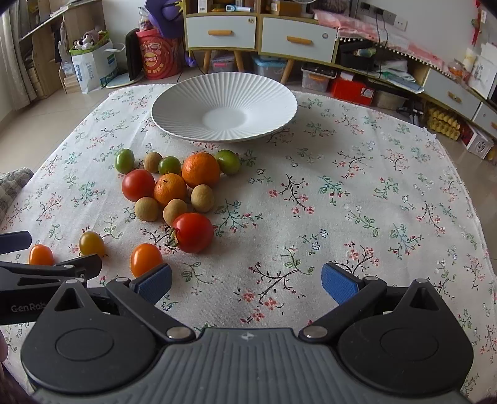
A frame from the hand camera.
The red tomato near x=194, y=227 measures 1.3 inches across.
Of the red tomato near x=194, y=227 and the white ribbed plate, the one in front from the camera's view is the red tomato.
